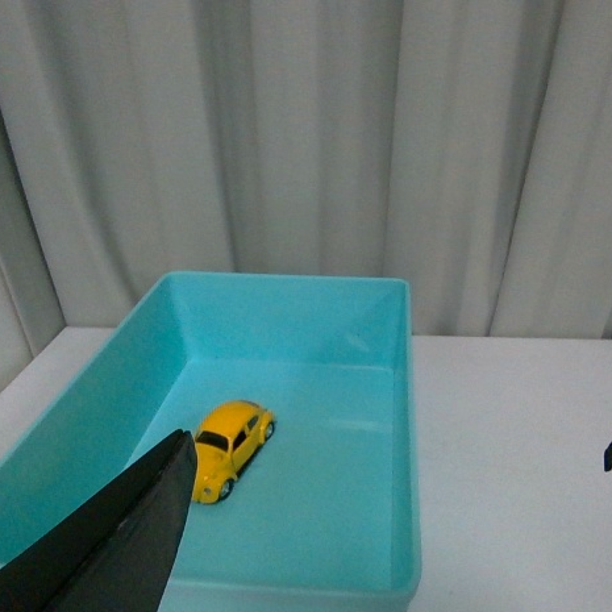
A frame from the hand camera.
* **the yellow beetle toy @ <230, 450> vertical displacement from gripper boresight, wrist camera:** 20 centimetres down
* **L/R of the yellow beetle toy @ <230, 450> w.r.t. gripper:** left
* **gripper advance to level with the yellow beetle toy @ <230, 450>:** 21 centimetres
